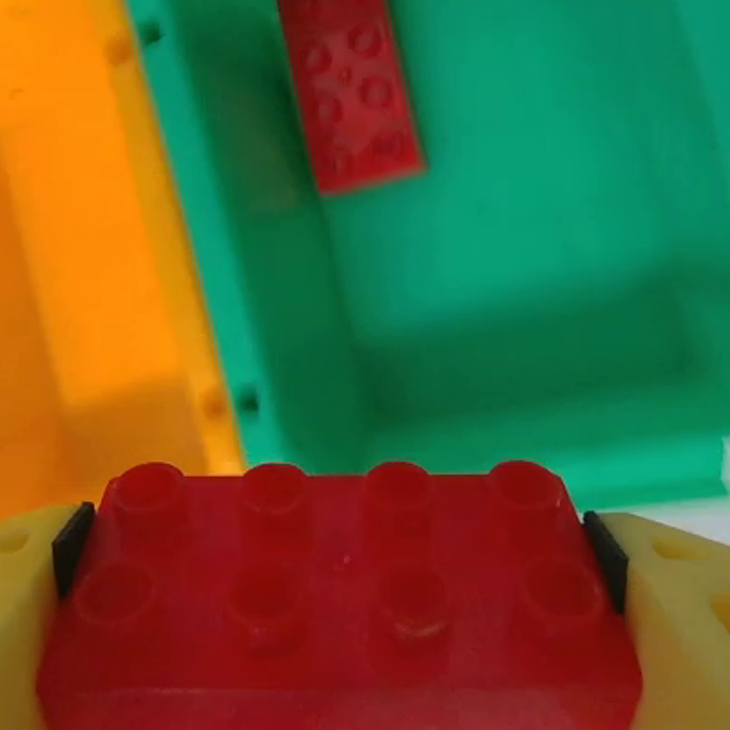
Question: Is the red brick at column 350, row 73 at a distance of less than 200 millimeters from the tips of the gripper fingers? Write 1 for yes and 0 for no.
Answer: 1

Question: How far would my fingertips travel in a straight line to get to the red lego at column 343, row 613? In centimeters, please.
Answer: 2.3 centimeters

